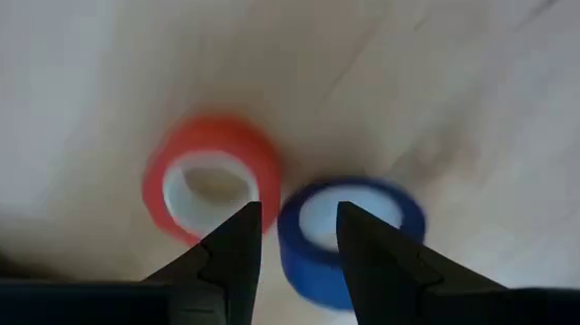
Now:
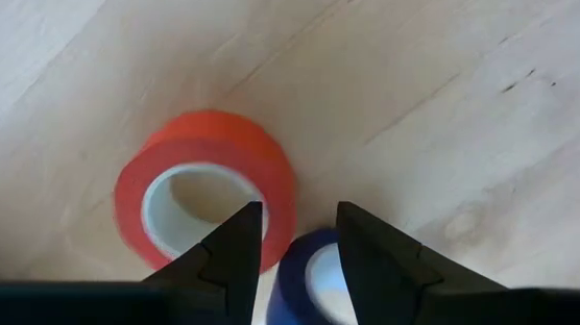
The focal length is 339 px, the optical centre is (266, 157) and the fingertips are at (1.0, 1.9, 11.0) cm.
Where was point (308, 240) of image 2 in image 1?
[297, 197]
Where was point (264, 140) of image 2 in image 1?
[249, 134]
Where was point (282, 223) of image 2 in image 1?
[273, 192]
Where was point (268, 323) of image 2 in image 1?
[283, 265]
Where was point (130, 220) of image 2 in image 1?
[155, 207]
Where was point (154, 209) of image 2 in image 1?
[174, 199]
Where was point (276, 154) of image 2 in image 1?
[261, 142]
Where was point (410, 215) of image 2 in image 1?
[384, 153]
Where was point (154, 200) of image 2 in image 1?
[173, 192]
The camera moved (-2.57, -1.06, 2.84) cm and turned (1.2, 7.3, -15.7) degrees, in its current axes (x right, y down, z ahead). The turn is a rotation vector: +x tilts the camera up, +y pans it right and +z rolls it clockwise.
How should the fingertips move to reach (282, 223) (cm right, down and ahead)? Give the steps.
Same point in image 1: (273, 192)
Lens distortion: small
With the camera's turn undone = (273, 192) rotated by (-1.2, -7.3, 15.7) degrees = (219, 194)
Parallax in x = 219 - 282 = -63 px
Pixels from centre = 219 - 266 = -47 px
Depth = (focal length × move right - pixels from centre × move ahead) / parallax = (339 × (-2.57) - (-47) × 2.84) / (-63) = (-871.23 - (-133.48)) / (-63) = -737.75 / (-63) = 11.7 cm
Right of the camera = (x - centre x) × depth / focal length = (282 - 266) × 11.7 / 339 = 0.6 cm
Down from the camera = (y - centre y) × depth / focal length = (223 - 157) × 11.7 / 339 = 2.3 cm
Offset = (right, down, depth) - fingertips = (0.6, 2.3, 11.7) - (1.0, 1.9, 11.0) = (-0.4, 0.4, 0.7) cm
Is that point where the fingertips would close? maybe
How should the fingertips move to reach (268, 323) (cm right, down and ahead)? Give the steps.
Same point in image 1: (283, 265)
Lens distortion: small
With the camera's turn undone = (283, 265) rotated by (-1.2, -7.3, 15.7) degrees = (209, 268)
Parallax in x = 209 - 268 = -59 px
Pixels from centre = 209 - 266 = -57 px
Depth = (focal length × move right - pixels from centre × move ahead) / parallax = (339 × (-2.57) - (-57) × 2.84) / (-59) = (-871.23 - (-161.88)) / (-59) = -709.35 / (-59) = 12.0 cm
Right of the camera = (x - centre x) × depth / focal length = (268 - 266) × 12.0 / 339 = 0.1 cm
Down from the camera = (y - centre y) × depth / focal length = (323 - 157) × 12.0 / 339 = 5.9 cm
Offset = (right, down, depth) - fingertips = (0.1, 5.9, 12.0) - (1.0, 1.9, 11.0) = (-0.9, 4.0, 1.0) cm
Is that point where the fingertips would close? no
